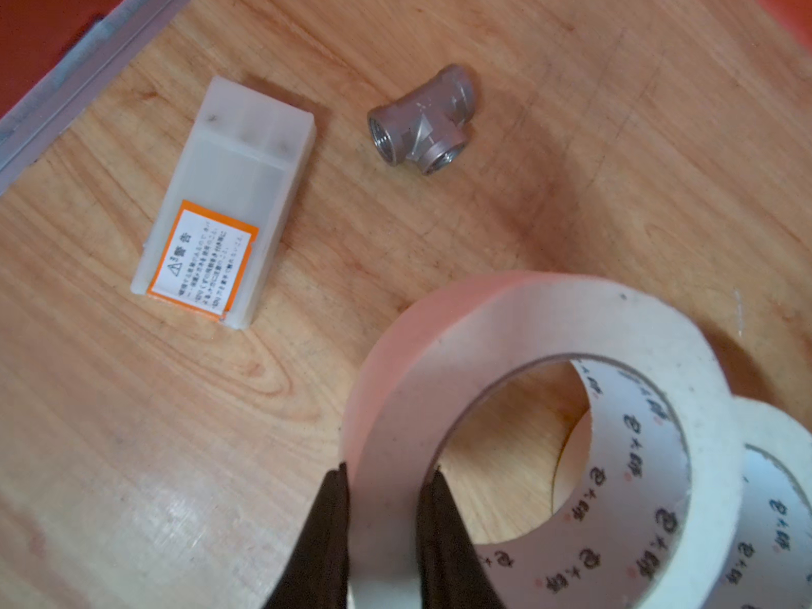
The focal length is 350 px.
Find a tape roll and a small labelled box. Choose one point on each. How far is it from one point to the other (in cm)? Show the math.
Tape roll: at (679, 465), depth ≈ 9.0 cm
Small labelled box: at (209, 247), depth ≈ 14.8 cm
Gap in the image plane ≈ 16.2 cm
Depth gap = 14.8 − 9.0 = 5.8 cm
Total distance = √(gap in the image plane² + depth gap²) = √(16.2² + 5.8²) = 17.2 cm
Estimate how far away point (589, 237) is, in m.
0.18
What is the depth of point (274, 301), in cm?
16.7
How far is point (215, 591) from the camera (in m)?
0.16
